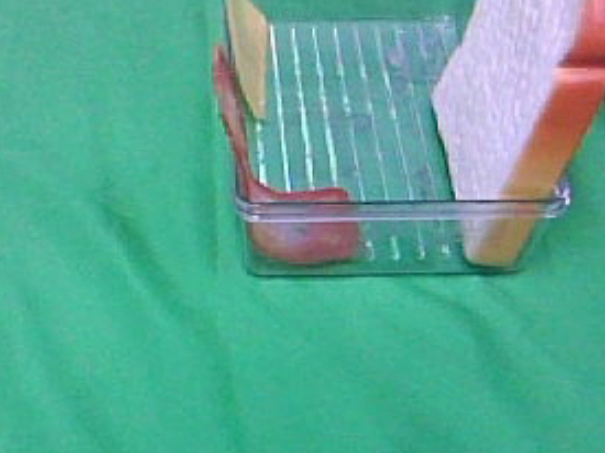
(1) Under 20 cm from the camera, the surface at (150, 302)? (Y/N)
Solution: N
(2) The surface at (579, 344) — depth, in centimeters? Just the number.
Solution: 44.9
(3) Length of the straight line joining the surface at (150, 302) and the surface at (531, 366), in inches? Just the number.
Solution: 6.1
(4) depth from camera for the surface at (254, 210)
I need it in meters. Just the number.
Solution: 0.432
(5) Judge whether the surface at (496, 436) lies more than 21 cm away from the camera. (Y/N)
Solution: Y
